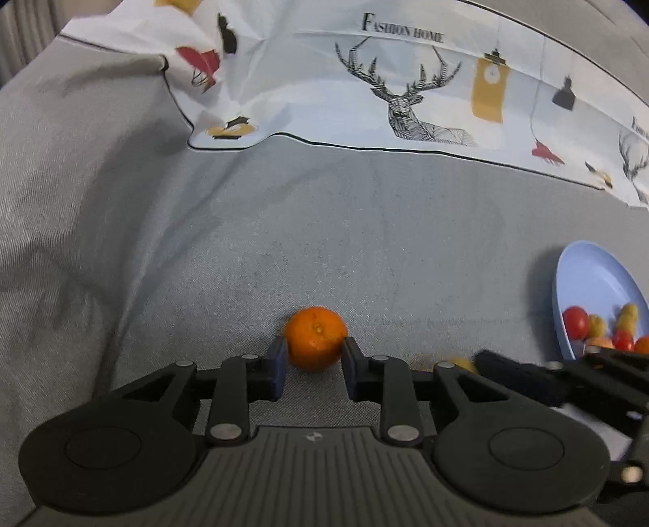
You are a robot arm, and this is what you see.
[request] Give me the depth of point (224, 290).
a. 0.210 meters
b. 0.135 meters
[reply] a
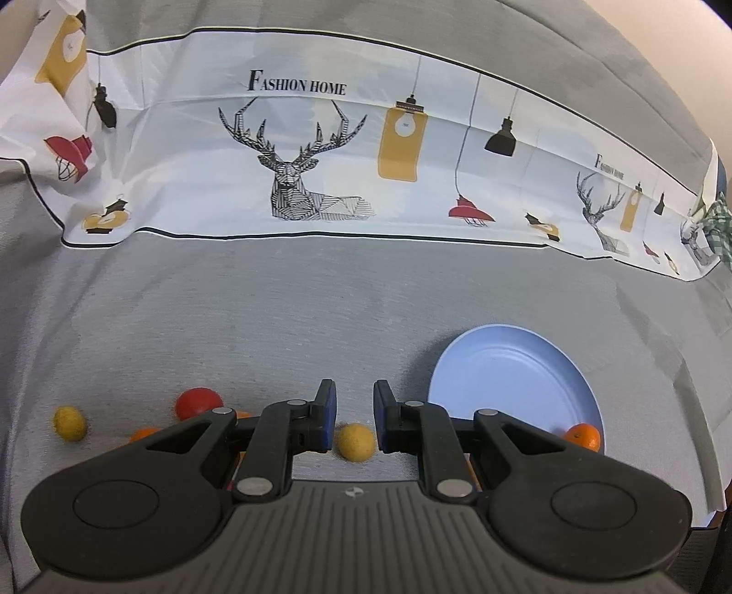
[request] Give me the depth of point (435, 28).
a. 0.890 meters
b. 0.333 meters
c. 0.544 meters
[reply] b
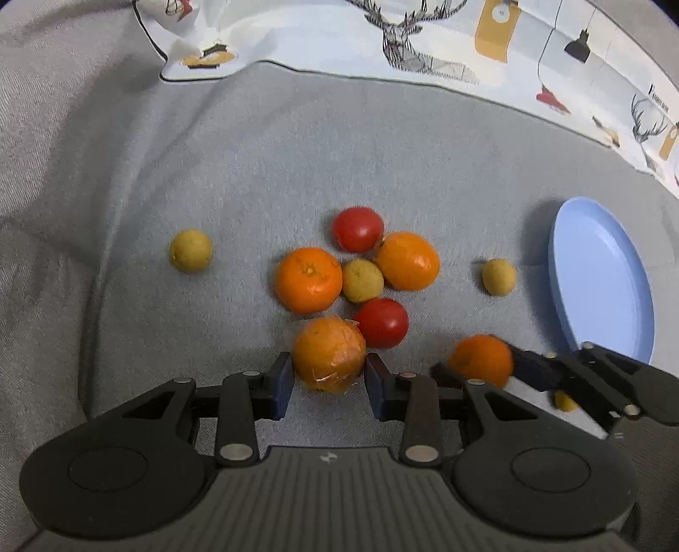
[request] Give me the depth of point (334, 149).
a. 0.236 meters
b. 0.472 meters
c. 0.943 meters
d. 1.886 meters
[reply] a
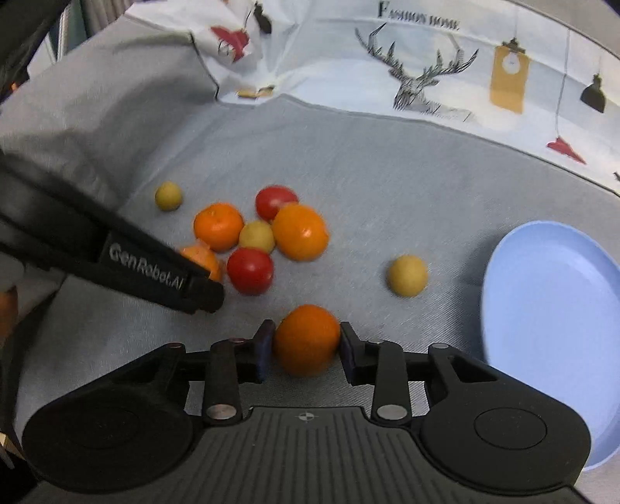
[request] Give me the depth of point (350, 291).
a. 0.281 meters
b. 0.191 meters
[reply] b
